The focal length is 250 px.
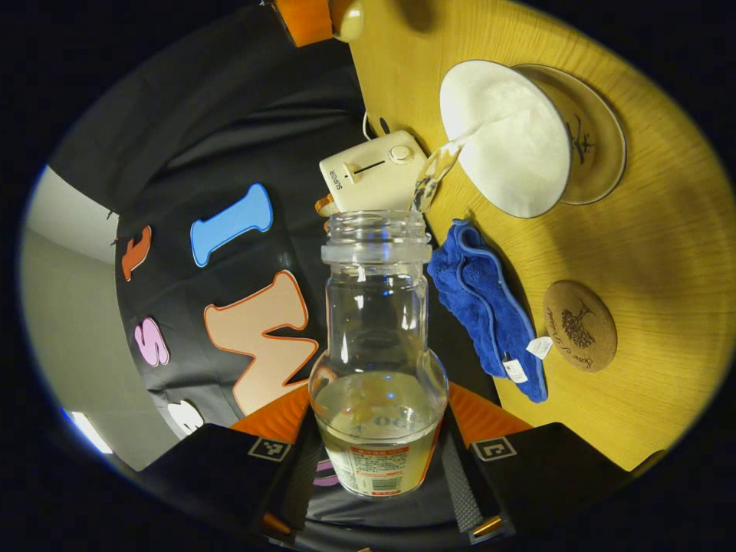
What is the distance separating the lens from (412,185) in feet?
1.030

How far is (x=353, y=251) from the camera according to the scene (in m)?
0.081

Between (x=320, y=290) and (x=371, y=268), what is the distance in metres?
0.441

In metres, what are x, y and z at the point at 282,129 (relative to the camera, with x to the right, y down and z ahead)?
(-0.240, -0.454, 0.531)

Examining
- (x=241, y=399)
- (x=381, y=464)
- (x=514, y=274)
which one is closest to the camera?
(x=381, y=464)

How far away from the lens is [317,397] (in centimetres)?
9.0

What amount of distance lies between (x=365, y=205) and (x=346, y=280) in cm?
26.2

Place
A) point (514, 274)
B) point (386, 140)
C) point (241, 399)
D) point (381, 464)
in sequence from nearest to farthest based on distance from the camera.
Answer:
point (381, 464) → point (514, 274) → point (386, 140) → point (241, 399)

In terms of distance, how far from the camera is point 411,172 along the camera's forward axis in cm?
30.5

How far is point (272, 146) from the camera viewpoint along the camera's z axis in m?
0.531

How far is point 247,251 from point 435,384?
1.801 ft

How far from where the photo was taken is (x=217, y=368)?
49.5 cm

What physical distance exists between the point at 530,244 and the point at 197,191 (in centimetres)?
75.6

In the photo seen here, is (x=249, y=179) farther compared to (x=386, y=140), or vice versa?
(x=249, y=179)

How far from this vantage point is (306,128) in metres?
0.528

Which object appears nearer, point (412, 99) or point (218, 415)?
point (412, 99)

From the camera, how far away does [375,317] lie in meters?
0.084

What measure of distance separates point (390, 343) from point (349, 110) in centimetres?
69.1

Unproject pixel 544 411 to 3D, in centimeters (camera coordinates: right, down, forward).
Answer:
(28.4, 25.0, 26.1)

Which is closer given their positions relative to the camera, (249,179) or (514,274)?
(514,274)

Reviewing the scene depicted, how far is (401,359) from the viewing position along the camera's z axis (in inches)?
3.37

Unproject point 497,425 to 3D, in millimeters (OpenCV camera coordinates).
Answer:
(52, 69, 72)

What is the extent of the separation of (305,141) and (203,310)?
55.1 centimetres
